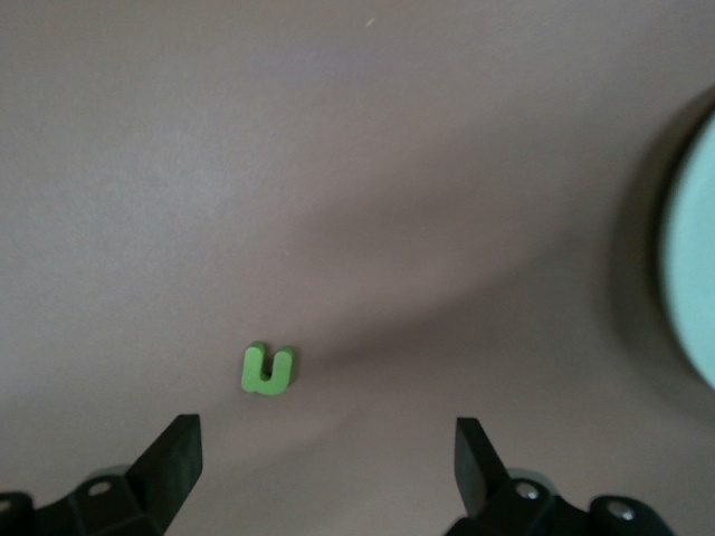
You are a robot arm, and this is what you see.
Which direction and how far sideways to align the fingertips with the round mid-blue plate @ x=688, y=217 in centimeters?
Close to 16.7 centimetres to the right.

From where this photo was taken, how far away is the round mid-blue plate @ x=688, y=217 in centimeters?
Approximately 20.3 centimetres.

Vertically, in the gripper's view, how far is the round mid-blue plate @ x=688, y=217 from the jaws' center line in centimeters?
8.0 centimetres up relative to the gripper axis.

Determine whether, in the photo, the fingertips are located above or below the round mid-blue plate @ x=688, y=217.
In the photo, the fingertips are below the round mid-blue plate @ x=688, y=217.

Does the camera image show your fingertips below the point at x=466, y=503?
No.

